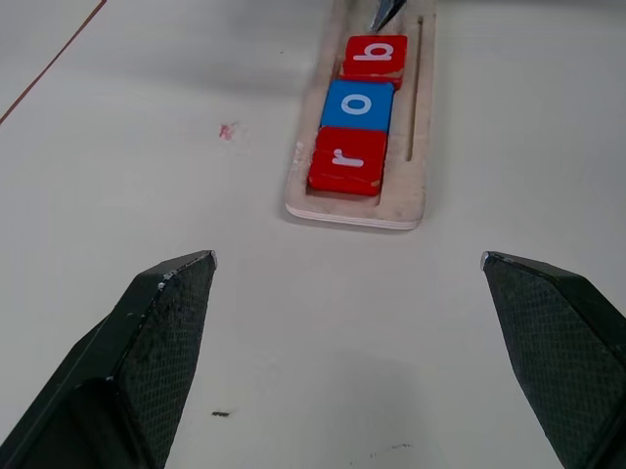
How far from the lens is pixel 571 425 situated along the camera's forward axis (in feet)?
0.220

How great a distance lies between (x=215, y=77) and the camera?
20.0cm

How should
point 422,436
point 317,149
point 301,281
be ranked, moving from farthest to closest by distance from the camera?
point 317,149
point 301,281
point 422,436

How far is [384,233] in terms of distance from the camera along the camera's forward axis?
0.513ft

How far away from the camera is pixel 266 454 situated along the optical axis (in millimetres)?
121

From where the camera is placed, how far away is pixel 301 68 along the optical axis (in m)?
0.200

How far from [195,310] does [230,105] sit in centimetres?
13.3

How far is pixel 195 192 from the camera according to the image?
6.59 inches

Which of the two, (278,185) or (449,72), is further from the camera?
(449,72)

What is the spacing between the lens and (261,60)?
0.205 meters

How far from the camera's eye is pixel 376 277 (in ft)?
0.485

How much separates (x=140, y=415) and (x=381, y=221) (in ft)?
0.375

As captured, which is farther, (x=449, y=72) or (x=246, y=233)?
(x=449, y=72)

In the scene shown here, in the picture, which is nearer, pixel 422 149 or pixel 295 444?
pixel 295 444

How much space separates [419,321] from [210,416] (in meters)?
0.078

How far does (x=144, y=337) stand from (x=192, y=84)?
0.169 meters

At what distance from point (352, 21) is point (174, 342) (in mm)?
204

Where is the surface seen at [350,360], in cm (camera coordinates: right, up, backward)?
(1.3, -4.3, -13.3)

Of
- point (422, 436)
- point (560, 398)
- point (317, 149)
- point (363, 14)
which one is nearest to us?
point (560, 398)

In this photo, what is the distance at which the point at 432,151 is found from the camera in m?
0.172

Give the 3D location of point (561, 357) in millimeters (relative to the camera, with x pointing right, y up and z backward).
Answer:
(45, -22, -69)

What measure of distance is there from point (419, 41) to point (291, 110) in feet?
0.266

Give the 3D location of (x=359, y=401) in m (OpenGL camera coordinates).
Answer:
(0.015, -0.055, -0.127)
